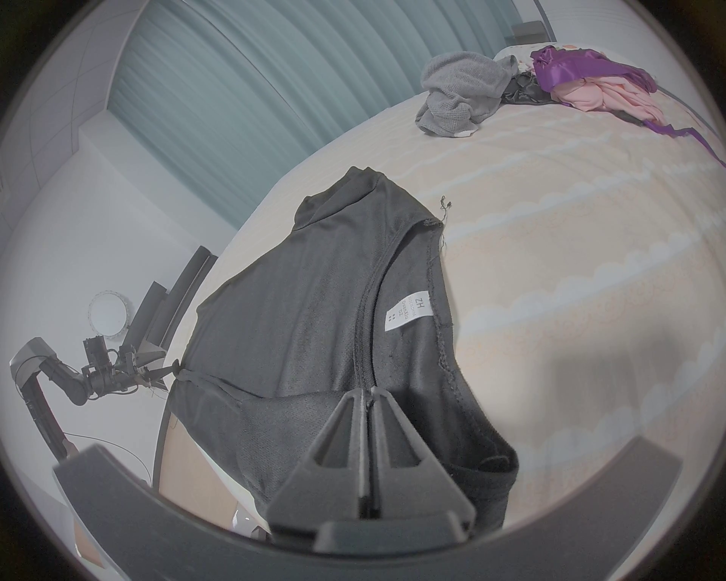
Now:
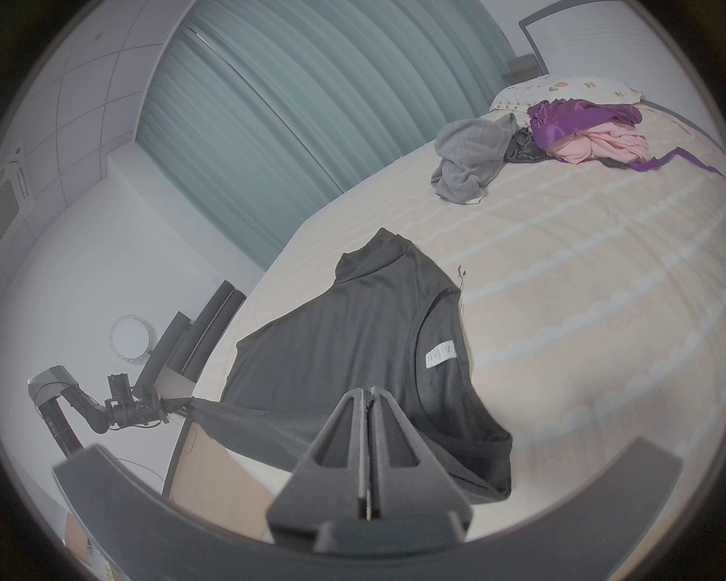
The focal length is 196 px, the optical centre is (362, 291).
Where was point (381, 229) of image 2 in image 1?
[352, 168]
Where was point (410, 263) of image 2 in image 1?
[380, 197]
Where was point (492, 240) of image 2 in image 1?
[486, 170]
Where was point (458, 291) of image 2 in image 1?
[440, 224]
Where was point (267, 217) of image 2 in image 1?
[242, 175]
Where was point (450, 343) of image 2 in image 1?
[424, 294]
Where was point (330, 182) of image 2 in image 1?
[312, 138]
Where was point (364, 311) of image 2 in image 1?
[319, 258]
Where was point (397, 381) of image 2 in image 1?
[345, 350]
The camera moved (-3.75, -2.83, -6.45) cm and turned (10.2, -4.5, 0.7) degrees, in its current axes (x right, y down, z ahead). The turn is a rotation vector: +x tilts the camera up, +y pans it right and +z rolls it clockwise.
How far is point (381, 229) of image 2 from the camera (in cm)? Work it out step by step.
Match in image 1: (352, 168)
Lens distortion: too large to triangulate
Depth ≈ 42.9 cm
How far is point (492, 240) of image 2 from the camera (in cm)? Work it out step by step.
Match in image 1: (486, 170)
Lens distortion: too large to triangulate
Depth ≈ 24.0 cm
